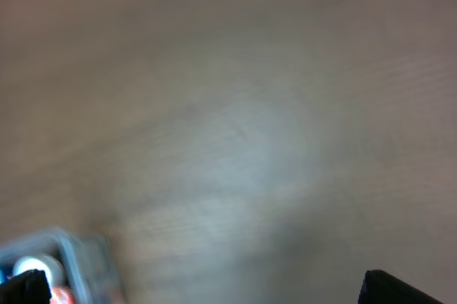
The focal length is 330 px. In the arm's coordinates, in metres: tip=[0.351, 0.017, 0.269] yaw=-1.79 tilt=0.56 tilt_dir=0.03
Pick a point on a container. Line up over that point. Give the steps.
Container: at (83, 254)
Going straight down, the gripper lands at: (239, 226)
Error right in the picture ≈ -0.154 m
Error up in the picture ≈ -0.026 m
Picture right, in the arm's axes = (cos(yaw), sin(yaw)) = (cos(-1.79), sin(-1.79)) = (-0.217, -0.976)
Picture up, in the arm's axes = (-sin(yaw), cos(yaw)) = (0.976, -0.217)
Move = error right * picture right + error up * picture up = -0.154 * (-0.217, -0.976) + (-0.026) * (0.976, -0.217) = (0.008, 0.156) m
Target = tip + move = (0.351, 0.017) + (0.008, 0.156) = (0.359, 0.173) m
Length of the move = sqrt(0.008^2 + 0.156^2) = 0.156 m
Lined up before moving (within 0.02 m)? 0.156 >= 0.02, so no
